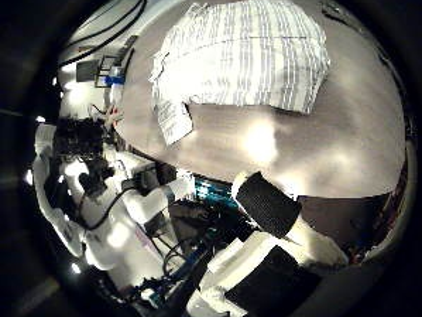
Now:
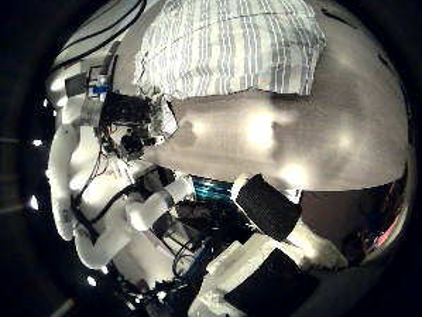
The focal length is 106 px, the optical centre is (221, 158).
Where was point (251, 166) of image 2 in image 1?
[253, 168]
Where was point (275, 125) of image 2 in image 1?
[278, 135]
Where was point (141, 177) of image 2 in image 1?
[139, 173]
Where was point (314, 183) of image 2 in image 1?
[309, 189]
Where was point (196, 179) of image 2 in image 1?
[198, 178]
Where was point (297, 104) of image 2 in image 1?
[298, 119]
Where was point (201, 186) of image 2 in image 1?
[201, 186]
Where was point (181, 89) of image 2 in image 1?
[200, 95]
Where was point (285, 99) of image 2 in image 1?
[289, 115]
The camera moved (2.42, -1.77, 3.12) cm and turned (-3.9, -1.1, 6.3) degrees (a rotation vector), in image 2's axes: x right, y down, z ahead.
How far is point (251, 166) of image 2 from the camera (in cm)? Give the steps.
Same point in image 1: (253, 168)
Lens distortion: small
Without the rotation = (253, 168) rotated by (3.9, 1.1, -6.3) degrees = (256, 157)
Shift in y = 157 - 166 = -9 px, too small to triangulate
Depth by eye ≈ 25.9 cm
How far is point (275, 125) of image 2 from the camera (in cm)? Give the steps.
Same point in image 1: (278, 135)
Lens distortion: too large to triangulate
Depth by eye ≈ 20.2 cm
